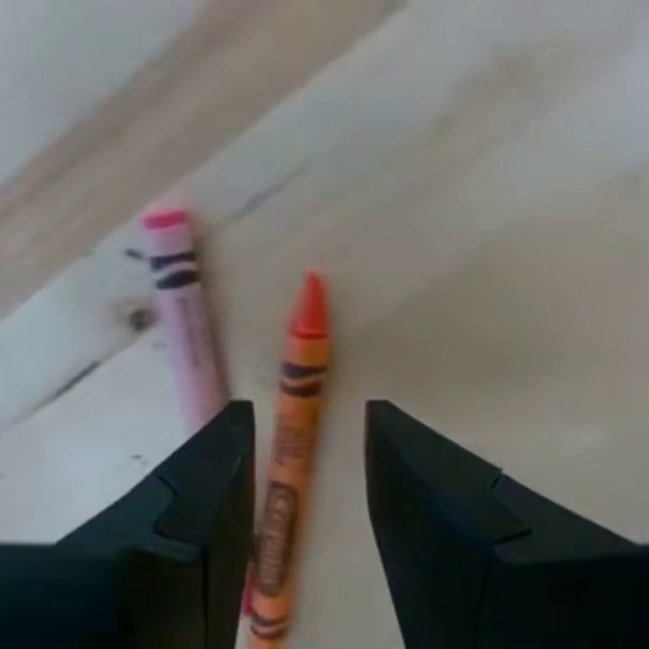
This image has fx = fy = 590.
Trimming the image from the top edge downward, which of the pink crayon at (182, 309) or the orange crayon at (294, 433) stays visible longer? Format: JSON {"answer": "the orange crayon"}
For the slowest grab of the pink crayon at (182, 309), should the gripper parked at the left or right edge of the picture be used? Format: JSON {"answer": "right"}
If a crop box centered on the pink crayon at (182, 309) were slid until it was centered on the orange crayon at (294, 433), would it slide right or left? Format: JSON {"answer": "right"}
